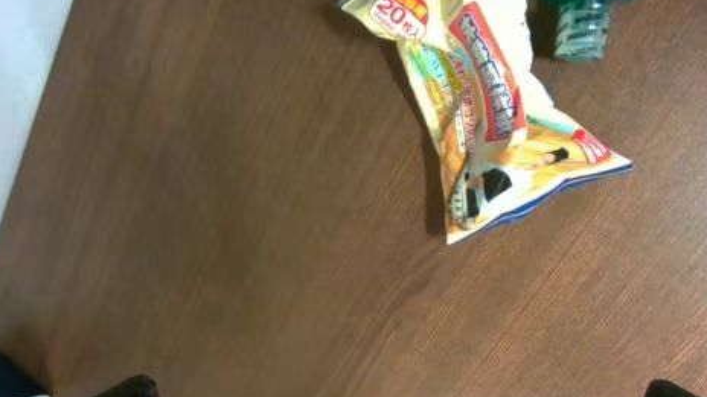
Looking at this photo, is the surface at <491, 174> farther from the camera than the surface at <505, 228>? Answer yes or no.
No.
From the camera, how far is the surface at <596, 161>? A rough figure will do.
30 centimeters.
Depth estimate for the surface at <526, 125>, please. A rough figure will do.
28 centimeters.
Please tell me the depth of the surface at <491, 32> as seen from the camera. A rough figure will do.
30 centimeters.
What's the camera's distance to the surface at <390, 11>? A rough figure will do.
33 centimeters.
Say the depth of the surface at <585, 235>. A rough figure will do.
35 centimeters.
